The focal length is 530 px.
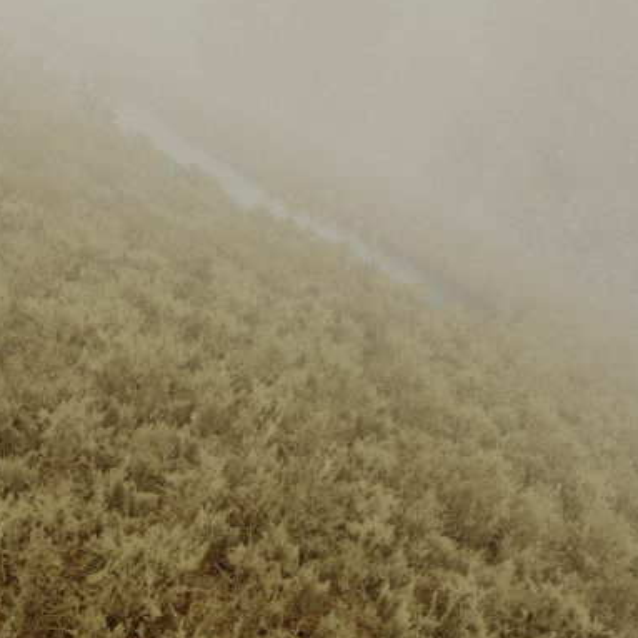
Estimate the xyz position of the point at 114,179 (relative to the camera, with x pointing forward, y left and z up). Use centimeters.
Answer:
(1096, 383, 255)

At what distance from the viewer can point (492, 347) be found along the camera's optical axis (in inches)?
375

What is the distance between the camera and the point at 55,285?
19.8 feet

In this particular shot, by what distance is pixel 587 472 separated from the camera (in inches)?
257

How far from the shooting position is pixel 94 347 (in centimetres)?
580

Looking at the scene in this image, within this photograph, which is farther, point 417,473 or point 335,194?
point 335,194

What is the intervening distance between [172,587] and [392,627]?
1580 mm

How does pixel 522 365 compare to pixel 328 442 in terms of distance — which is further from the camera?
pixel 522 365

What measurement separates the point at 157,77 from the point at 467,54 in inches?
948

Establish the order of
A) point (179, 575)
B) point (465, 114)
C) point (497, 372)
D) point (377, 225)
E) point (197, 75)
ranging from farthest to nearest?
point (197, 75) → point (465, 114) → point (377, 225) → point (497, 372) → point (179, 575)

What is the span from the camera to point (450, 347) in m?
9.28

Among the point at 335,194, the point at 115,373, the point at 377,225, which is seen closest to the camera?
the point at 115,373

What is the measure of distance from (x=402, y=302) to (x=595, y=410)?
4133mm

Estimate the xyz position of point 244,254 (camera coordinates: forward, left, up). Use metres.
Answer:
(9.55, 1.24, 1.05)

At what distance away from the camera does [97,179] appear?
10.4 meters

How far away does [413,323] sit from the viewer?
979 cm

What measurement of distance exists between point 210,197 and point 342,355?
6.53 m

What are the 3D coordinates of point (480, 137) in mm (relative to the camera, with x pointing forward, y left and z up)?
(28274, -8426, 9126)

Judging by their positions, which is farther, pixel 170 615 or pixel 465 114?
pixel 465 114

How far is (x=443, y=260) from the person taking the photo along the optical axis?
60.0 ft

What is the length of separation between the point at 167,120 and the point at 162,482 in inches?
898
